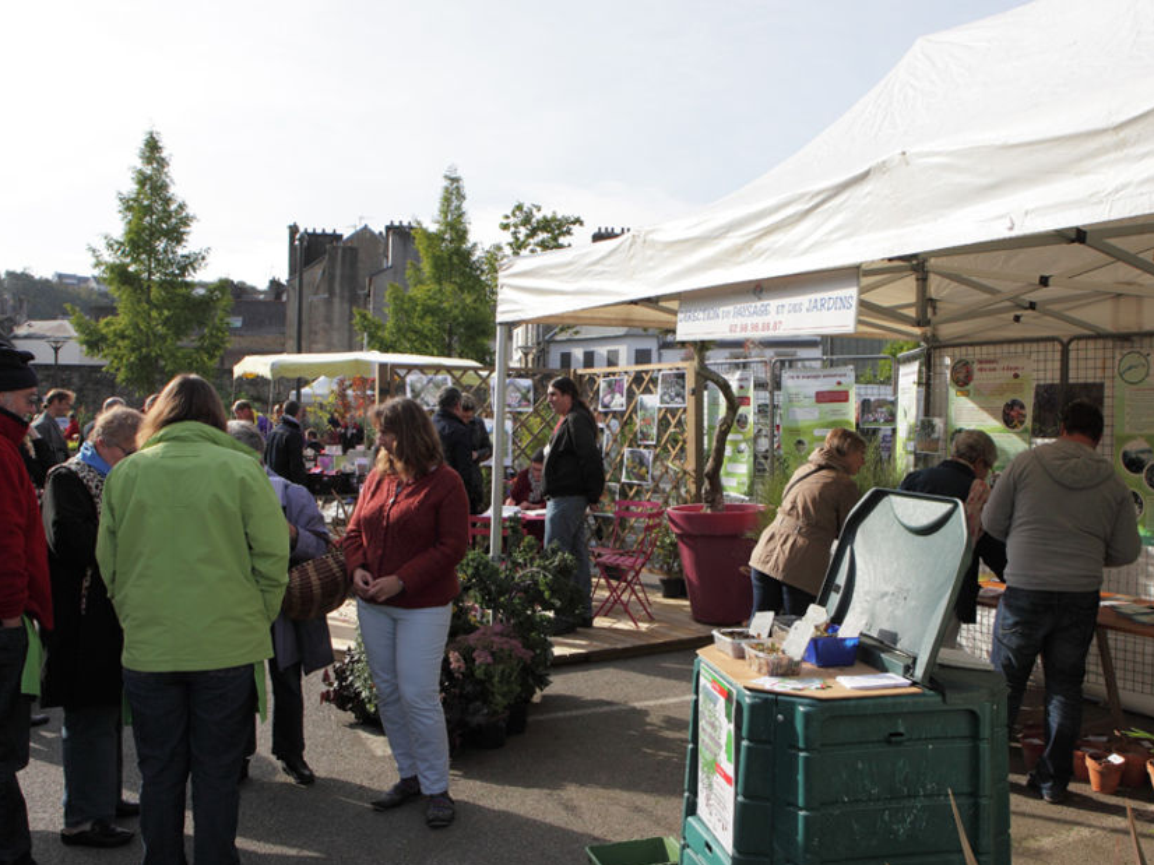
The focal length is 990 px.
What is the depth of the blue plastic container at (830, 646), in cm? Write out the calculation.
Opposite edges: (805, 648), (858, 648)
Actual span ≈ 14.8 cm
Span in the image = 858 - 805 = 53 px
Depth = focal length * actual span / span in the image = 990 * 14.8 / 53 = 276.5 cm
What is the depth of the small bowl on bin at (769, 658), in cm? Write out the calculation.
Opposite edges: (747, 661), (800, 661)
Actual span ≈ 14.5 cm
Span in the image = 800 - 747 = 53 px
Depth = focal length * actual span / span in the image = 990 * 14.5 / 53 = 270.8 cm
